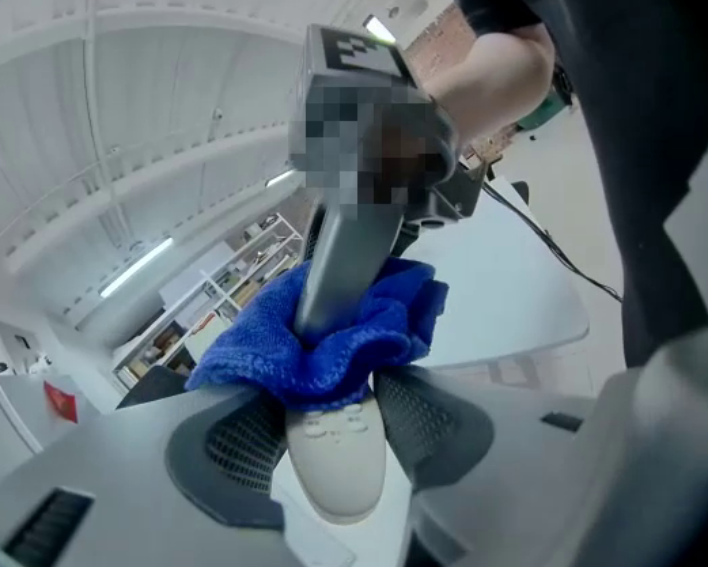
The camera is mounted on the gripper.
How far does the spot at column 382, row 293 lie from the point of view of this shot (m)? 0.099 m
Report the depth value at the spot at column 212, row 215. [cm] 308.2 cm
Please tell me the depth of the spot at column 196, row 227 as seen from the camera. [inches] 111.6 in
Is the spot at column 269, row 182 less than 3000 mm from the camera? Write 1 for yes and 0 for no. 0
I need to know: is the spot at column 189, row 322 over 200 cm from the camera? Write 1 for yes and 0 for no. 1
